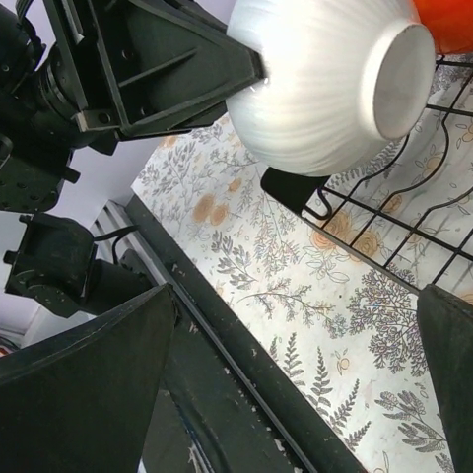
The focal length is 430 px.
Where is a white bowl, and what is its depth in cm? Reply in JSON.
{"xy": [346, 49], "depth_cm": 17.8}
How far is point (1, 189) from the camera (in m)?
0.309
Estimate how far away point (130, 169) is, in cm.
75.7
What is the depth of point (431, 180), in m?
0.315
